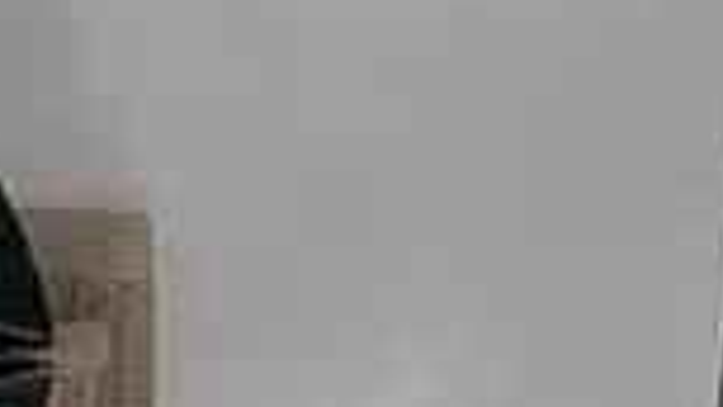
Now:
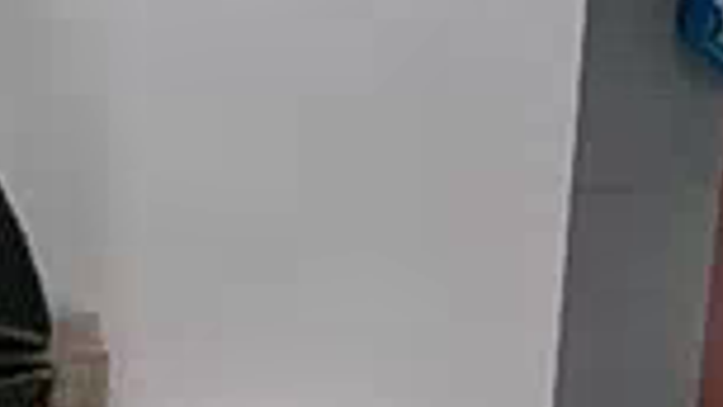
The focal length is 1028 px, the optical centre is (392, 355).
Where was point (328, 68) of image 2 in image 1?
[509, 20]
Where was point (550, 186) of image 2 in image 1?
out of view
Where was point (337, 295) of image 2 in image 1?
[506, 256]
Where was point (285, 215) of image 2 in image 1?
[459, 169]
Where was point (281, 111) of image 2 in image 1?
[460, 61]
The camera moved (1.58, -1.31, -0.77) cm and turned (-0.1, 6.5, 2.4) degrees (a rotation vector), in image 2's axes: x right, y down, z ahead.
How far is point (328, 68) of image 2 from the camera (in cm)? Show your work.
In image 1: (509, 20)
Lens distortion: small
Without the rotation = (509, 20) rotated by (0.1, -6.5, -2.4) degrees = (378, 18)
Parallax in x = 378 - 328 = 50 px
Pixels from centre = 378 - 392 = -14 px
Depth = (focal length · move right - pixels from centre · move ahead) / parallax = (1028 · 1.58 - (-14) · (-0.77)) / 50 = (1624.24 - 10.78) / 50 = 1613.46 / 50 = 32.3 cm
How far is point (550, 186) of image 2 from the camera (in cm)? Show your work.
In image 1: out of view, so can't triangulate
Estimated depth ≈ 40.2 cm
